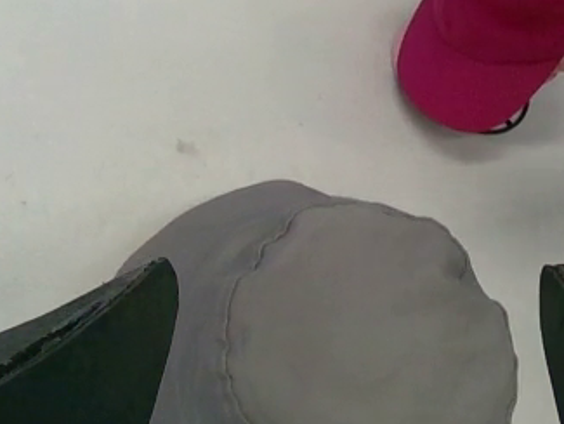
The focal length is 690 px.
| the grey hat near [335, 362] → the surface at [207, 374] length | 5.5 centimeters |
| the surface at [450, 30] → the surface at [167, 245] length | 33.1 centimeters |
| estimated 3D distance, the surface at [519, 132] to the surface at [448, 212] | 14.6 centimeters |
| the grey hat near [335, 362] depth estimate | 29.6 centimeters |
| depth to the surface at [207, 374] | 30.2 centimeters |
